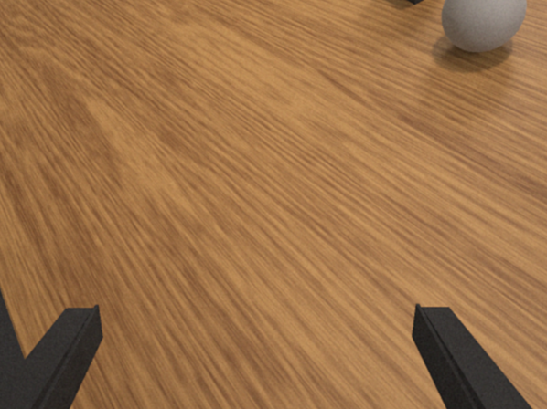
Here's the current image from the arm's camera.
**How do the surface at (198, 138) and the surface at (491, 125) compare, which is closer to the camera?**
surface at (491, 125)

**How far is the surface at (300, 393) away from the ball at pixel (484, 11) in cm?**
20.9

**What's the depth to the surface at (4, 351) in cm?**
105.5

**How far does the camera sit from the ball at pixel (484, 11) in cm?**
24.8

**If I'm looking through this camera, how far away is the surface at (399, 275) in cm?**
21.2

